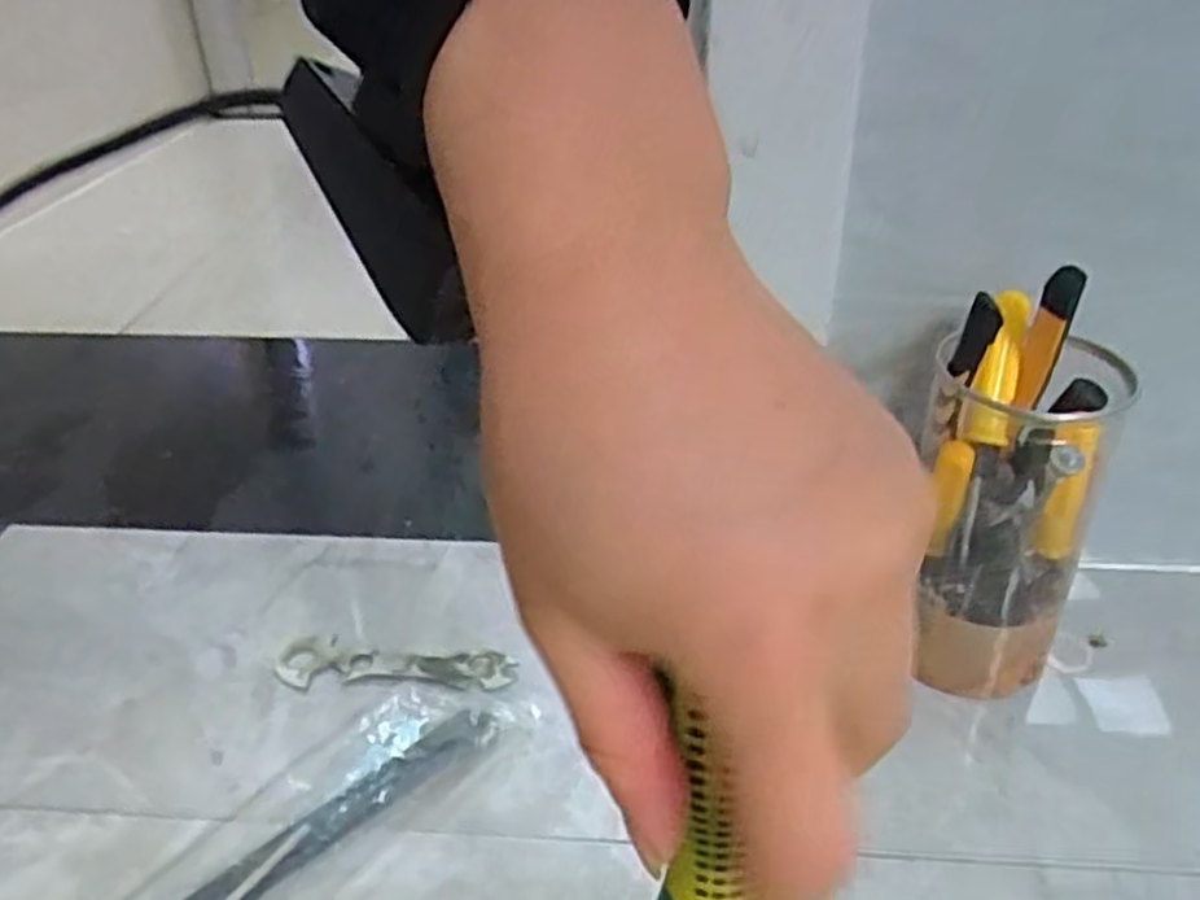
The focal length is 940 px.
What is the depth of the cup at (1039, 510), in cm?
46.8
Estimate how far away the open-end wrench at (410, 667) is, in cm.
50.9
